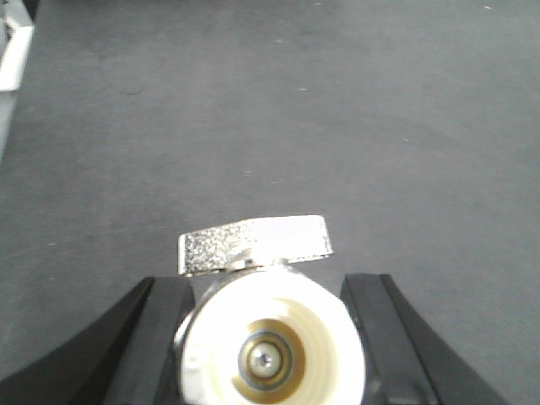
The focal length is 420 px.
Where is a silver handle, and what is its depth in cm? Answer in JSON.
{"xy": [254, 243], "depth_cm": 12.9}
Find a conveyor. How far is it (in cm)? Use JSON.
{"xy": [270, 126], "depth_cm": 61.0}
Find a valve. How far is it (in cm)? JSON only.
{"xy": [270, 338], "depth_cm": 10.7}
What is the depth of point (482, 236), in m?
0.519
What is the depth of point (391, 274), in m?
0.489
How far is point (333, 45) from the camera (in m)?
0.714
